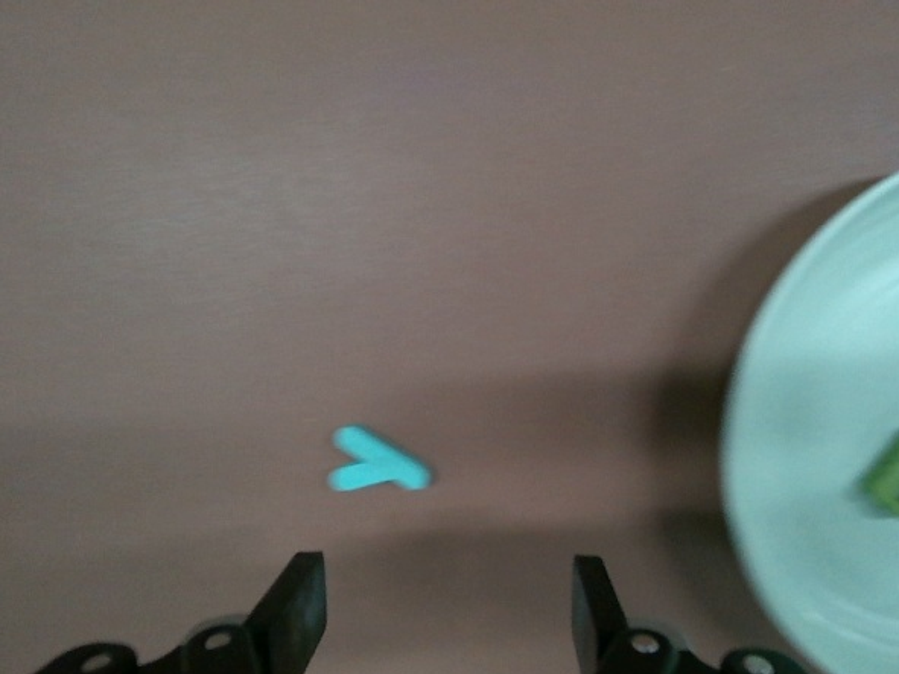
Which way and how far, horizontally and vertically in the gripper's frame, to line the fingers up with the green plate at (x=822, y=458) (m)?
right by 0.132 metres, up by 0.021 metres
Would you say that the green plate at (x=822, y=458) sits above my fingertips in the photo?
yes
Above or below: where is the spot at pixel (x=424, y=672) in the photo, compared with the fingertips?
below
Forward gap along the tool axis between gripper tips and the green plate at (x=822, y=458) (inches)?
2.0 inches
